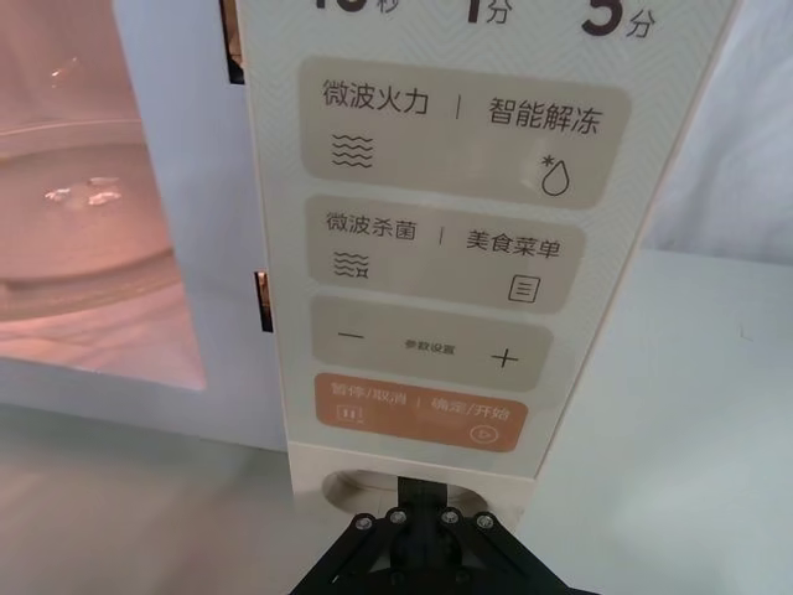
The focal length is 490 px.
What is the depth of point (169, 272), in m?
0.246
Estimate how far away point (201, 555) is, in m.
0.186
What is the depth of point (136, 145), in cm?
35.6
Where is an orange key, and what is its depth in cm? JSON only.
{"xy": [419, 414], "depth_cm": 13.7}
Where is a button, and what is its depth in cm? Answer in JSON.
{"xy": [372, 492], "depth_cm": 17.4}
